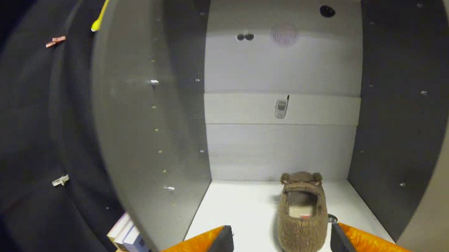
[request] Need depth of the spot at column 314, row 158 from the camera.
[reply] 423 mm, roughly.
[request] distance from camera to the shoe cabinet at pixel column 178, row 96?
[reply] I'd say 309 mm.
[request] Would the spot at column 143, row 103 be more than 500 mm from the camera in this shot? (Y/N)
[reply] N.
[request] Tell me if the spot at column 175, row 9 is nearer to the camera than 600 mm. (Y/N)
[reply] Y.
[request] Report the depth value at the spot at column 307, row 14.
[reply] Its depth is about 357 mm.
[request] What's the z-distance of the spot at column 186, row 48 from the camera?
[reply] I'd say 321 mm.
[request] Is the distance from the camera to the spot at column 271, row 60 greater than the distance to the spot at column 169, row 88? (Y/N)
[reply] Y.
